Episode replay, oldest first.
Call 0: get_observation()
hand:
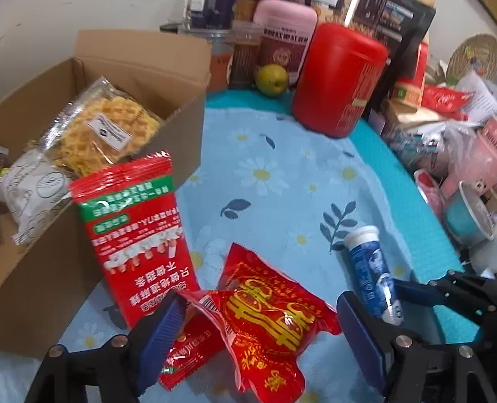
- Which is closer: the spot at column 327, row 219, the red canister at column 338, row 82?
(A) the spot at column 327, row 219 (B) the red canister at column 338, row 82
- (A)
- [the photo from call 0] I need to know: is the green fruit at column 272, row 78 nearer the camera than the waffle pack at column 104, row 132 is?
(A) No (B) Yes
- (A)
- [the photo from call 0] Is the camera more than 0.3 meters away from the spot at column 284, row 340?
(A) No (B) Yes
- (A)
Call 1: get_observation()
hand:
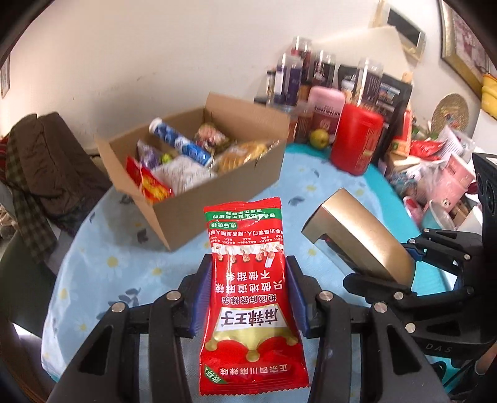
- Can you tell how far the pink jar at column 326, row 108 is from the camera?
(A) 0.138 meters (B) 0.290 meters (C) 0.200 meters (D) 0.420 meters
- (D)
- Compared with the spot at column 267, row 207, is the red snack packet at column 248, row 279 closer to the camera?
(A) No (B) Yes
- (B)
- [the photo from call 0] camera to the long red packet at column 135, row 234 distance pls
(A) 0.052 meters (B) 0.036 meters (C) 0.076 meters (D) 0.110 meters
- (D)
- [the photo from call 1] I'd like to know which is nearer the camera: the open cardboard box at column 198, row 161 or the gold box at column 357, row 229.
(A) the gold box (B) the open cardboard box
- (A)
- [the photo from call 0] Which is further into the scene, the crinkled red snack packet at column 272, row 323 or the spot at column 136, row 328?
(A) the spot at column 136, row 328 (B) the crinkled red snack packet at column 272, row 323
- (B)
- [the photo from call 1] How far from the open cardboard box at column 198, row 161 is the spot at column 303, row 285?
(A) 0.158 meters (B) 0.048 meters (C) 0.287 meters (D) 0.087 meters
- (C)
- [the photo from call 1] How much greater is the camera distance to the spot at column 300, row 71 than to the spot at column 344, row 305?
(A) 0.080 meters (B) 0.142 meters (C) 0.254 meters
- (C)
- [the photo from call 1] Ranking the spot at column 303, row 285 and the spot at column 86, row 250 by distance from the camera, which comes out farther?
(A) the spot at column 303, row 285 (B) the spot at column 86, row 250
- (B)
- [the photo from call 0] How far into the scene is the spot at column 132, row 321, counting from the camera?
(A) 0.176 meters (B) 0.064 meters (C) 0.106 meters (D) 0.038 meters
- (C)
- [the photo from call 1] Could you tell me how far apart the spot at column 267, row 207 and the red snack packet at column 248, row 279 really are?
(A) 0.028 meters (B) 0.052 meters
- (B)
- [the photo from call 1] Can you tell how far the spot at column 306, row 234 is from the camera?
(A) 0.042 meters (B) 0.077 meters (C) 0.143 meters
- (C)
